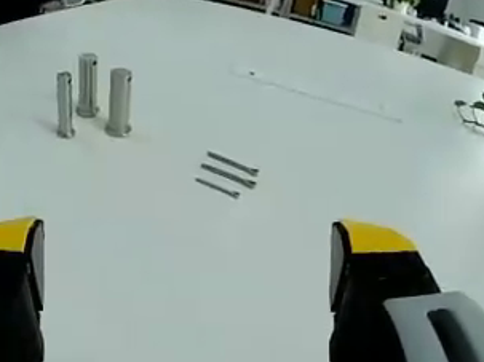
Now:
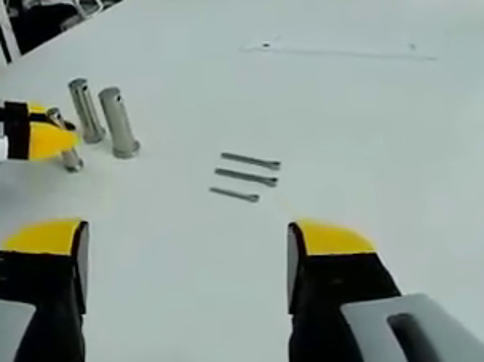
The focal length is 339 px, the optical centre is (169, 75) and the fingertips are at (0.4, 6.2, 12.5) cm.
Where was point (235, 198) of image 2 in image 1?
[219, 191]
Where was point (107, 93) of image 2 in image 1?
[119, 72]
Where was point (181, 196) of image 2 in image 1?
[166, 182]
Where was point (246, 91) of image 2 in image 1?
[232, 107]
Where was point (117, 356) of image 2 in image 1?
[92, 323]
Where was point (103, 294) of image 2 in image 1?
[89, 251]
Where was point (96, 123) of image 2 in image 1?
[93, 99]
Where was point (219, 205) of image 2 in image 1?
[202, 195]
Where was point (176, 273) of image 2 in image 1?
[160, 245]
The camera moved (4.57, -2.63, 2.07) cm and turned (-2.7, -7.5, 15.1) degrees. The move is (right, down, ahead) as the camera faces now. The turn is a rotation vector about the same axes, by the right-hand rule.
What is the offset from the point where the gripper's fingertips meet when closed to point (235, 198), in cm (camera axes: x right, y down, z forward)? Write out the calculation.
Same point in image 1: (219, 191)
Lens distortion: small
Corrected for the turn = (219, 191) rotated by (2.7, 7.5, -15.1) degrees = (291, 154)
Disparity in x = 291 - 235 = 56 px
Pixels from centre = 291 - 169 = 122 px
Depth = (focal length * move right - pixels from centre * move ahead) / disparity = (339 * 4.57 - 122 * 2.07) / 56 = (1549.23 - 252.54) / 56 = 1296.69 / 56 = 23.2 cm
Right of the camera: about 4.8 cm
Down from the camera: about 9.0 cm
From the fingertips = (right, down, depth) - fingertips = (4.8, 9.0, 23.2) - (0.4, 6.2, 12.5) = (4.4, 2.8, 10.7) cm
Is that point where the fingertips would close? no
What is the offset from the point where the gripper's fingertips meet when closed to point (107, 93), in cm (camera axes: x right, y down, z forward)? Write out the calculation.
Same point in image 1: (119, 72)
Lens distortion: small
Corrected for the turn = (119, 72) rotated by (2.7, 7.5, -15.1) degrees = (162, 64)
Disparity in x = 162 - 107 = 55 px
Pixels from centre = 162 - 169 = -7 px
Depth = (focal length * move right - pixels from centre * move ahead) / disparity = (339 * 4.57 - (-7) * 2.07) / 55 = (1549.23 - (-14.49)) / 55 = 1563.72 / 55 = 28.4 cm
Right of the camera = (x - centre x) * depth / focal length = (107 - 169) * 28.4 / 339 = -5.2 cm
Down from the camera = (y - centre y) * depth / focal length = (93 - 75) * 28.4 / 339 = 1.5 cm
From the fingertips = (right, down, depth) - fingertips = (-5.2, 1.5, 28.4) - (0.4, 6.2, 12.5) = (-5.6, -4.7, 15.9) cm
Is that point where the fingertips would close? no
